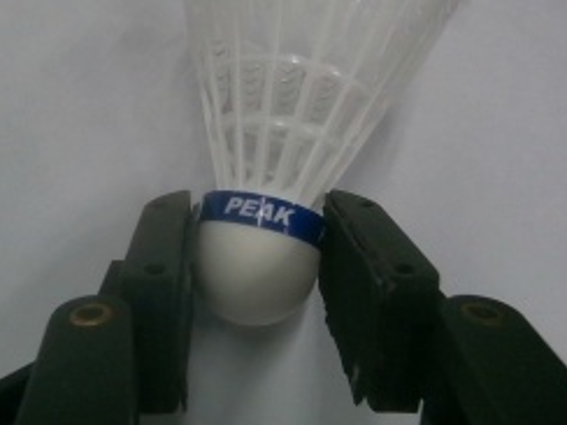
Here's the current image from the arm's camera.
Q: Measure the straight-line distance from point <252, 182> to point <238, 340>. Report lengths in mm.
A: 41mm
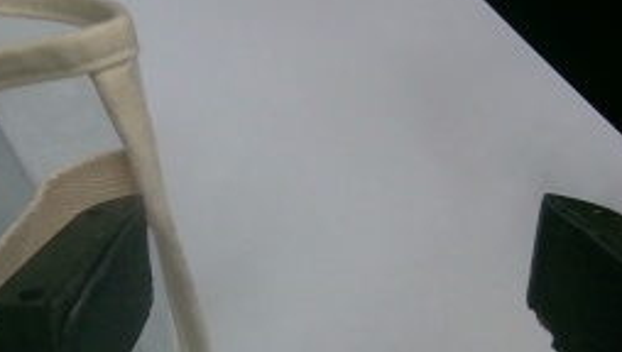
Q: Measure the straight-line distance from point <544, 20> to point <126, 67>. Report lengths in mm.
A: 944mm
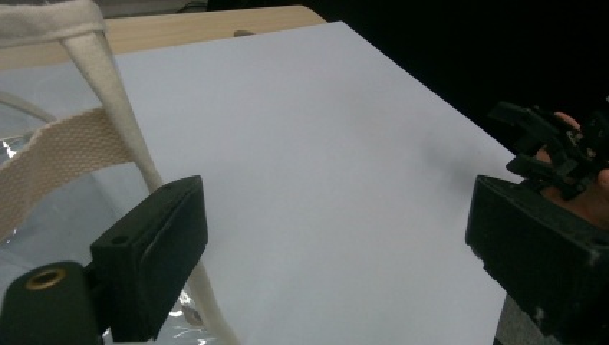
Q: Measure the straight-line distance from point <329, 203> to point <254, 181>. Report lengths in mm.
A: 84mm
